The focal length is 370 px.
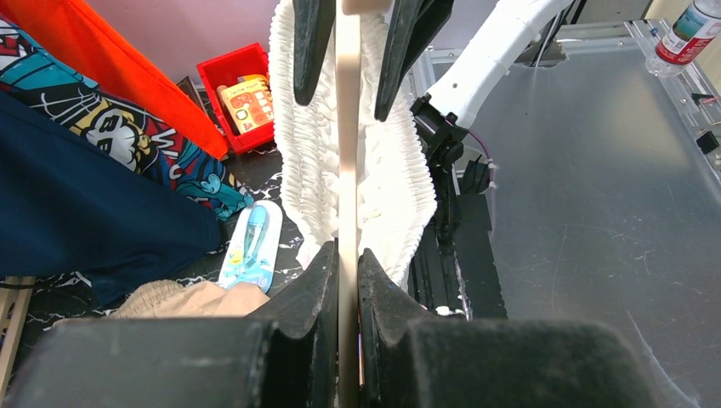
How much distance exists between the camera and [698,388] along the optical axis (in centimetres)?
45.2

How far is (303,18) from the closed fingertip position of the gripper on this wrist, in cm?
9.0

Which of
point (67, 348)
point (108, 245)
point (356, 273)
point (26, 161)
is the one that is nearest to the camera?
point (67, 348)

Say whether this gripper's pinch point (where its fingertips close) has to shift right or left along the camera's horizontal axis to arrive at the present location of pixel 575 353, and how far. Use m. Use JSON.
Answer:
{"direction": "right", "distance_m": 0.022}

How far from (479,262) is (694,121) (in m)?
0.48

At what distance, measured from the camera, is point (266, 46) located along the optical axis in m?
0.69

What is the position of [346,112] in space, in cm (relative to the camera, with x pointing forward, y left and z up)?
(11.5, 0.2, 3.0)

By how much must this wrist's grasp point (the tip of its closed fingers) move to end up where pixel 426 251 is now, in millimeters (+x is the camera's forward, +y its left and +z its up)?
(403, -111, -48)

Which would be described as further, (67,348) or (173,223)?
(173,223)

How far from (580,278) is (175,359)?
60.3 centimetres

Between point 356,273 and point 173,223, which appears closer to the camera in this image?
point 356,273

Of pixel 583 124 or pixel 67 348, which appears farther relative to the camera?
pixel 583 124

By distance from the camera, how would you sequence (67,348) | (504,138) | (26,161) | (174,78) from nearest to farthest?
(67,348)
(26,161)
(504,138)
(174,78)

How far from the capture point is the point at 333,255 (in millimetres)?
127

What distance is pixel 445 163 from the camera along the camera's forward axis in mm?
513

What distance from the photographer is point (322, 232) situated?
0.17 m

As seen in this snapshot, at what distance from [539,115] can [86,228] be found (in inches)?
28.65

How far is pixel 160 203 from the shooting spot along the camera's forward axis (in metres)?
0.48

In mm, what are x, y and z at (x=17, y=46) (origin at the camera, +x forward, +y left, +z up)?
(310, 287, 138)

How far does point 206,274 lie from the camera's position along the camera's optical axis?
549 mm

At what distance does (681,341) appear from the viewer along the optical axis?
0.48 meters

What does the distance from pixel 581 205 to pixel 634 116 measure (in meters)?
0.23

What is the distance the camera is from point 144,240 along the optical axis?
0.52 meters

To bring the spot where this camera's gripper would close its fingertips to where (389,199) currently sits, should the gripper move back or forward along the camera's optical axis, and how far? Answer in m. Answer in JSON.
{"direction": "forward", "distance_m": 0.044}

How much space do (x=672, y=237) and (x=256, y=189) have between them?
64.8 cm

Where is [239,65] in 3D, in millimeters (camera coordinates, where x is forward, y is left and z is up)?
(672, 210, 262)

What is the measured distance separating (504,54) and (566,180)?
275 millimetres
